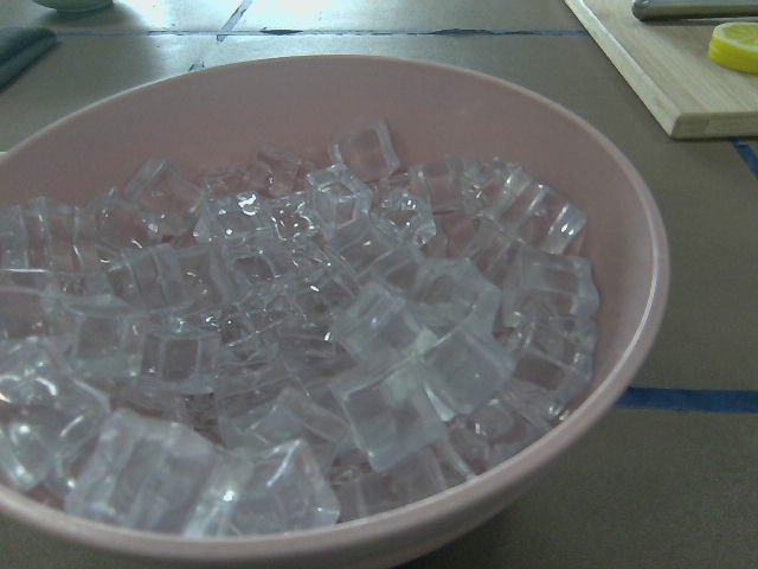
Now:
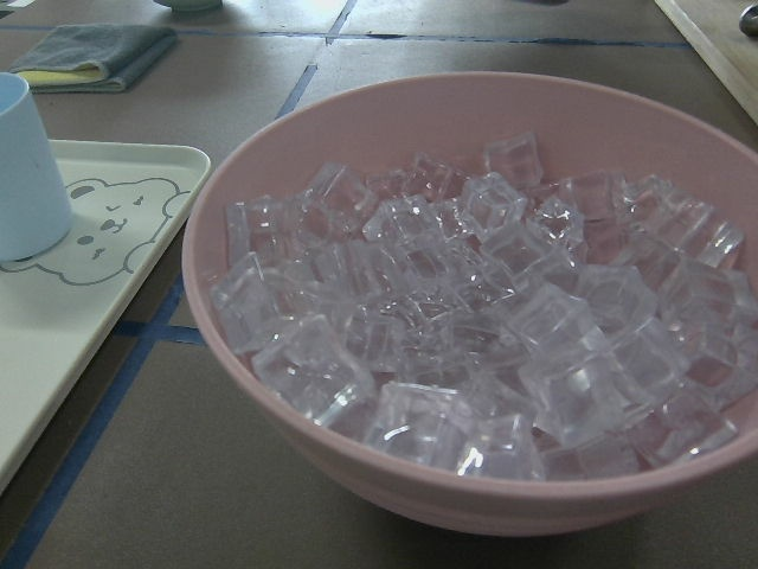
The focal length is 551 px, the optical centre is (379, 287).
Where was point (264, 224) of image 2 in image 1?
[41, 231]
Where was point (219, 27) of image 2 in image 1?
[105, 28]
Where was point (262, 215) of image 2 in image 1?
[40, 221]
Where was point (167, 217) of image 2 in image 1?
hidden
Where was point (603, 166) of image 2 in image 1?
[456, 152]
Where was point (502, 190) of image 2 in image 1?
[350, 182]
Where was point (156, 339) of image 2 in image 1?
out of view
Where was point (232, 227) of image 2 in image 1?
[4, 236]
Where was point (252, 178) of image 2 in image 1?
[42, 180]
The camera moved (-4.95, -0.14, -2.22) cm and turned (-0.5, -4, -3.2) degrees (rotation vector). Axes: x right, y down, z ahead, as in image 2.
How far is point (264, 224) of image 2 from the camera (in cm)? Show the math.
Same point in image 1: (41, 231)
Lens distortion: small
Corrected for the turn = (41, 231) rotated by (0.5, 4, 3.2) degrees = (95, 211)
Shift in x = 95 − 264 = -169 px
Pixels from centre = 95 − 379 = -284 px
Depth = (focal length × move right − pixels from centre × move ahead) ÷ shift = (551 × (-4.95) − (-284) × (-2.22)) ÷ (-169) = (-2727.45 − 630.48) ÷ (-169) = -3357.93 ÷ (-169) = 19.9 cm
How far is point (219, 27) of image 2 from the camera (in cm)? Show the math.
Same point in image 1: (105, 28)
Lens distortion: small
Corrected for the turn = (105, 28) rotated by (0.5, 4, 3.2) degrees = (165, 17)
Shift in x = 165 − 219 = -54 px
Pixels from centre = 165 − 379 = -214 px
Depth = (focal length × move right − pixels from centre × move ahead) ÷ shift = (551 × (-4.95) − (-214) × (-2.22)) ÷ (-54) = (-2727.45 − 475.08) ÷ (-54) = -3202.53 ÷ (-54) = 59.3 cm
